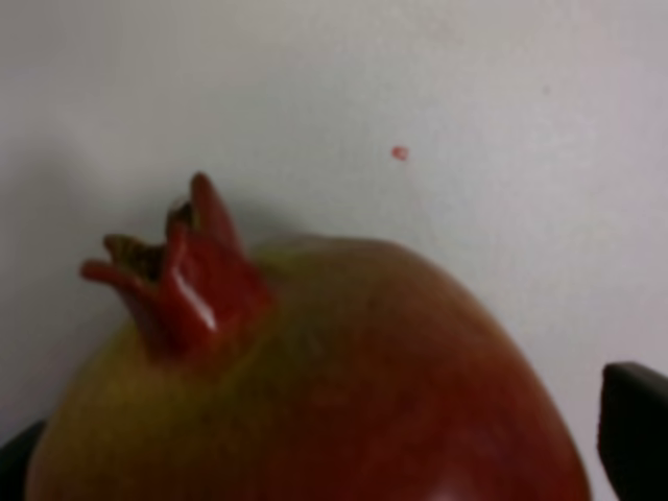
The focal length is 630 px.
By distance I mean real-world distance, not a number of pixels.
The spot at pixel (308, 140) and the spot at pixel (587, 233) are 6cm apart.
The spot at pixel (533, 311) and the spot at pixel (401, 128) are 5cm apart.
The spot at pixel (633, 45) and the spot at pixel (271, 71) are 8cm apart.
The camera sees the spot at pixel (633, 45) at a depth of 13cm.
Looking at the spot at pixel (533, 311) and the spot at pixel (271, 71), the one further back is the spot at pixel (533, 311).
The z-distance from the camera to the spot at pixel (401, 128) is 13cm.
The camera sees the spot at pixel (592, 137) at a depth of 14cm.
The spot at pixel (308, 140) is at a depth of 12cm.
